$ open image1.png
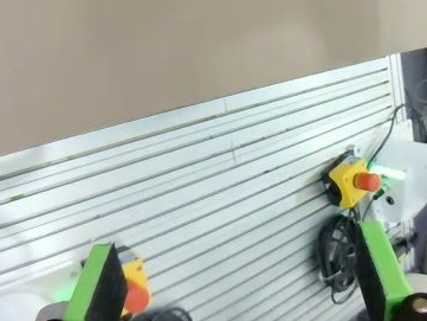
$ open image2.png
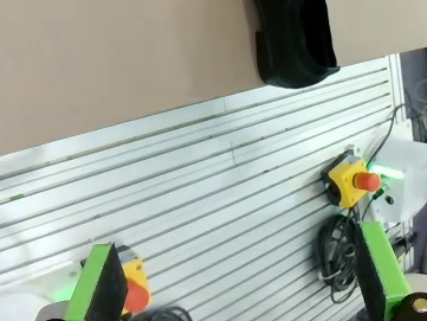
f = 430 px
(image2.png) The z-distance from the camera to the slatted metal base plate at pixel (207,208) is 70 cm.
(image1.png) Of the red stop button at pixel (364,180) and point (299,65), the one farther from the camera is the red stop button at pixel (364,180).
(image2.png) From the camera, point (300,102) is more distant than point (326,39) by 29 cm.
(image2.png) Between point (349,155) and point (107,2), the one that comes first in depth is point (107,2).
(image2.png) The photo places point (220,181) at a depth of 70 cm.
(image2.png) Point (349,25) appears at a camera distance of 63 cm.
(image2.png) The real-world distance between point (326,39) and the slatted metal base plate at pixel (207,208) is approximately 34 cm.
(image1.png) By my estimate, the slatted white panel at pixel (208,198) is 70 cm from the camera.
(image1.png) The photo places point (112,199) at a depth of 60 cm.
